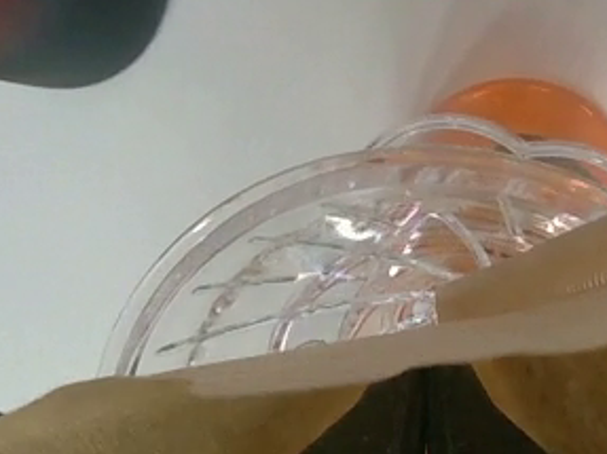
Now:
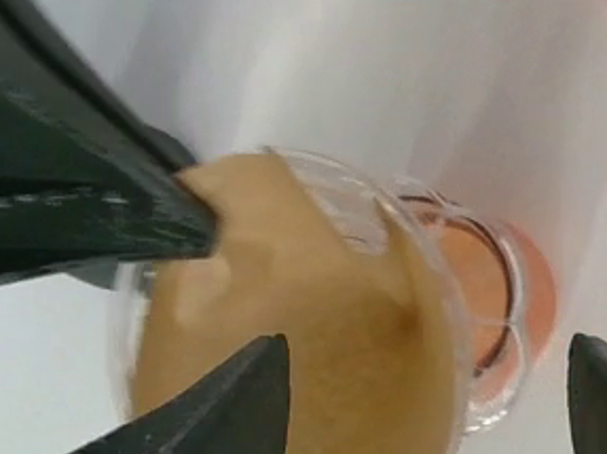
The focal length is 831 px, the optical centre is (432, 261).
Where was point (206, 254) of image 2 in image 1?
moved
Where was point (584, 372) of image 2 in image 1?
on the gripper
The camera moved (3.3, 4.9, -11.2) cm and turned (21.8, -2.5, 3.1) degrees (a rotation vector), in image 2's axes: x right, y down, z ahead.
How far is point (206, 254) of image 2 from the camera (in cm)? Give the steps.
Match in image 1: it moved, so can't triangulate
Depth ≈ 22.2 cm
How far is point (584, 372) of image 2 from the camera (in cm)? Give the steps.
Match in image 1: it moves with the camera, so can't triangulate
Depth ≈ 13.4 cm
